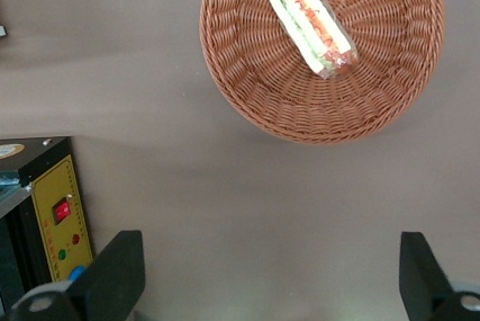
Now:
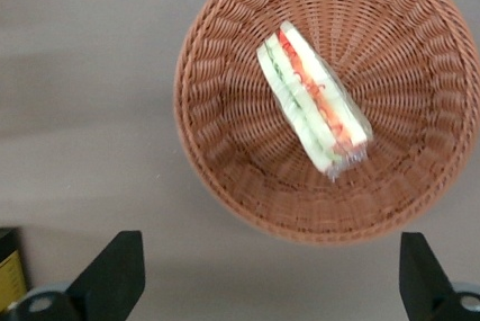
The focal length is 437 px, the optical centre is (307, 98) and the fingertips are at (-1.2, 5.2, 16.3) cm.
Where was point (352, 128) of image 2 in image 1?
[340, 41]
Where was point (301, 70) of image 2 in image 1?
out of view
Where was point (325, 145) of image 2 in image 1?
[319, 54]
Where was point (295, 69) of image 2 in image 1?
out of view
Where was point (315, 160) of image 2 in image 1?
[311, 65]
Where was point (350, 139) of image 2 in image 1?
[338, 49]
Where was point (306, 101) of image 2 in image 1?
[304, 23]
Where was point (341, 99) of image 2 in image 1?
[331, 20]
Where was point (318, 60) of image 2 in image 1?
out of view
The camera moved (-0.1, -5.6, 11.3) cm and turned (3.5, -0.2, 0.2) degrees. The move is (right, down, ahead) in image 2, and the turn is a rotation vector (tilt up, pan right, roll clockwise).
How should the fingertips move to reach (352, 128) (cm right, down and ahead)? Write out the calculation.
Same point in image 1: (340, 41)
Lens distortion: small
With the camera's turn undone = (340, 41) rotated by (-3.5, 0.2, -0.2) degrees = (341, 68)
Shift in y = 68 - 128 = -60 px
Pixels from centre = 68 - 98 = -30 px
Depth = (focal length * move down - pixels from centre * move ahead) / shift = (437 * (-5.6) - (-30) * 11.3) / (-60) = (-2447.2 - (-339)) / (-60) = -2108.2 / (-60) = 35.1 cm
Right of the camera = (x - centre x) * depth / focal length = (352 - 307) * 35.1 / 437 = 3.6 cm
Down from the camera = (y - centre y) * depth / focal length = (128 - 98) * 35.1 / 437 = 2.4 cm
From the fingertips = (right, down, depth) - fingertips = (3.6, 2.4, 35.1) - (-1.2, 5.2, 16.3) = (4.8, -2.8, 18.8) cm
Between the fingers? no
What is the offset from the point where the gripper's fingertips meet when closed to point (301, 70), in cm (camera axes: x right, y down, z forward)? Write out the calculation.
Same point in image 1: out of view, so can't triangulate
Depth by eye ≈ 38.6 cm
Right of the camera = (x - centre x) * depth / focal length = (301 - 307) * 38.6 / 437 = -0.5 cm
Down from the camera = (y - centre y) * depth / focal length = (70 - 98) * 38.6 / 437 = -2.5 cm
From the fingertips = (right, down, depth) - fingertips = (-0.5, -2.5, 38.6) - (-1.2, 5.2, 16.3) = (0.7, -7.7, 22.3) cm
Between the fingers? no
